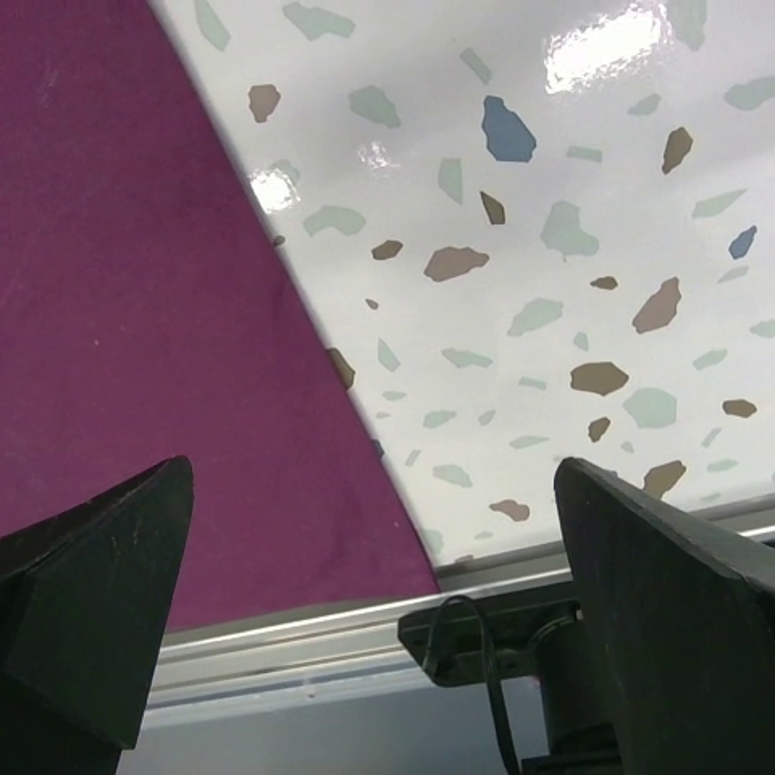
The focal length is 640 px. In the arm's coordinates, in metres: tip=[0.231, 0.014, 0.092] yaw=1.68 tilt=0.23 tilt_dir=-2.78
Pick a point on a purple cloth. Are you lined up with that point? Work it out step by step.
Purple cloth: pixel (78, 314)
Going straight down, the gripper lands at: (390, 291)
Offset right in the picture: about -0.114 m
Offset up in the picture: about -0.011 m
Picture right, in the arm's axes = (cos(yaw), sin(yaw)) = (cos(1.68), sin(1.68)) = (-0.109, 0.994)
Picture up, in the arm's axes = (-sin(yaw), cos(yaw)) = (-0.994, -0.109)
Move = offset right * picture right + offset up * picture up = -0.114 * (-0.109, 0.994) + (-0.011) * (-0.994, -0.109) = (0.023, -0.112) m
Goal = tip + move = (0.231, 0.014) + (0.023, -0.112) = (0.254, -0.098) m
Distance to move = sqrt(0.023^2 + (-0.112)^2) = 0.114 m
Lined up (within 0.02 m)? 0.114 >= 0.02, so no
